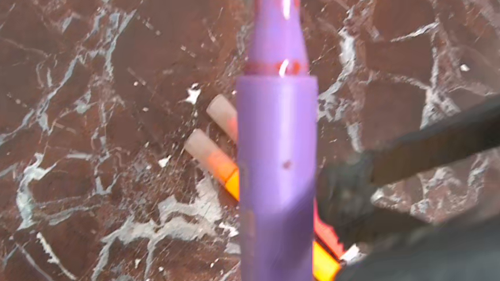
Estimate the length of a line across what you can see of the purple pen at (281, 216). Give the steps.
Actual size ≈ 1.4 cm
Endpoints: (240, 216), (313, 216)
Apparent size = 313 − 240 = 73 px
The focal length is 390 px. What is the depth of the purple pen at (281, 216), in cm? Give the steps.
Depth = focal length × actual size ÷ apparent size = 390 × 1.4 ÷ 73 = 7.5 cm
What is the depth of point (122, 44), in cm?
26.5
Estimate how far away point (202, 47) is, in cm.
28.1
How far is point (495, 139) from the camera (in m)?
0.101
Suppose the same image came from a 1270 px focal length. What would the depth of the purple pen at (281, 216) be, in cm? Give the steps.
Depth = focal length × actual size ÷ apparent size = 1270 × 1.4 ÷ 73 = 24.4 cm
